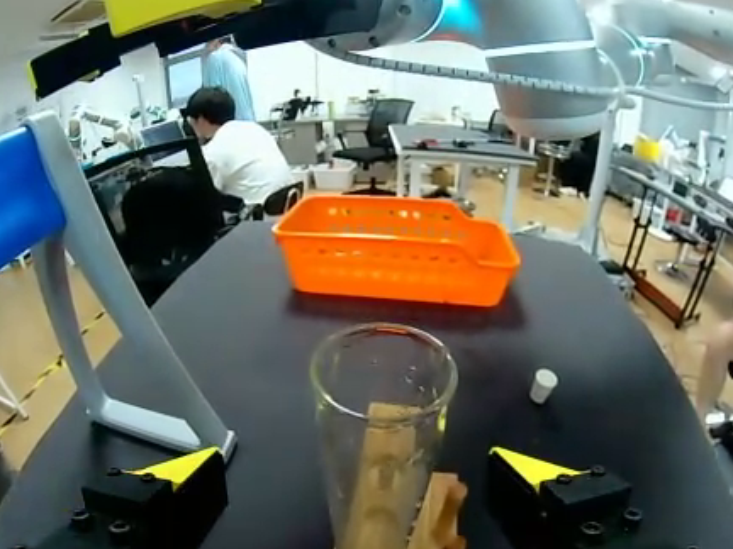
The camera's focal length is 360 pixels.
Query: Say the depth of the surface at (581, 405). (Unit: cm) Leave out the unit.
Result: 29
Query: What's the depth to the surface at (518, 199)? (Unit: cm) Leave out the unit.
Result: 367
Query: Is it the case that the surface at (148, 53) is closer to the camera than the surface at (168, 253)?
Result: no
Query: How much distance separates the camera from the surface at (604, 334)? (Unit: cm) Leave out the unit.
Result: 38
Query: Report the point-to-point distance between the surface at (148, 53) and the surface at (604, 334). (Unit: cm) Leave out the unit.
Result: 686
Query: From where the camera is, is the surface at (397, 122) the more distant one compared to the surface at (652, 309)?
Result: yes
